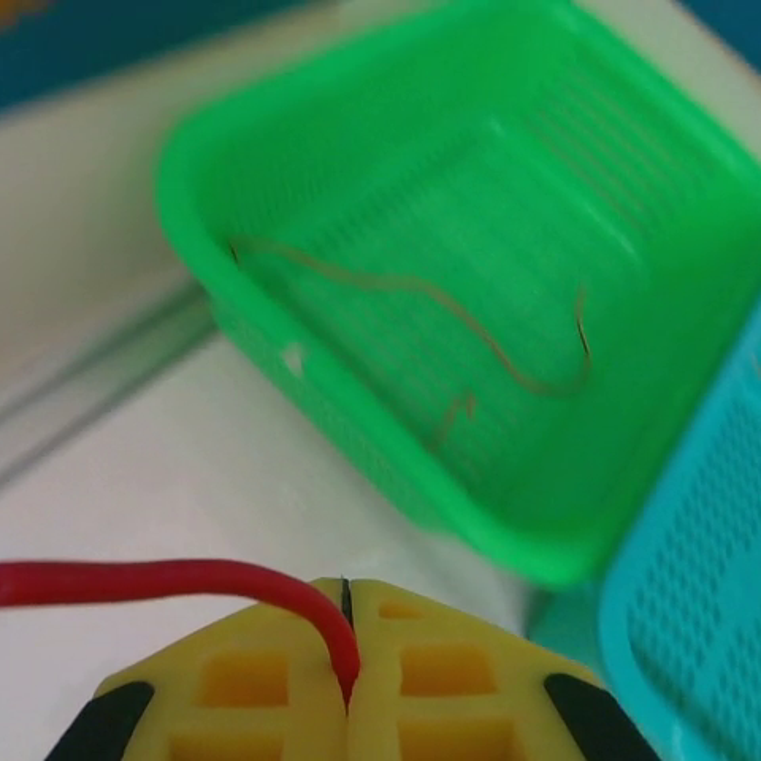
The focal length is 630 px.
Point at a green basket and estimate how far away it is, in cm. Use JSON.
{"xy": [485, 149], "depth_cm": 47.0}
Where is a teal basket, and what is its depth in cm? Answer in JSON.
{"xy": [717, 611], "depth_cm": 35.8}
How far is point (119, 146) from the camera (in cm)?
25.9
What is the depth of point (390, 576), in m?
0.309
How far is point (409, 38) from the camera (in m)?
0.354
